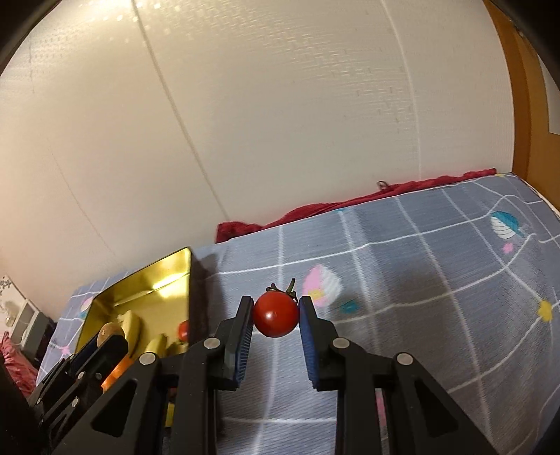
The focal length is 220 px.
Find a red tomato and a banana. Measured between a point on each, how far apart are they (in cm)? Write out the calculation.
Red tomato: pixel (275, 313), depth ≈ 11.3 cm
Banana: pixel (129, 321), depth ≈ 27.2 cm
Difference in the image plane ≈ 25.3 cm
Depth difference = 27.2 − 11.3 = 15.9 cm
Straight-line distance = √(difference in the image plane² + depth difference²) = √(25.3² + 15.9²) = 29.9 cm
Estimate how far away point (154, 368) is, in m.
0.06
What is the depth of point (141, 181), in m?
0.37
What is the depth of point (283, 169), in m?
0.35
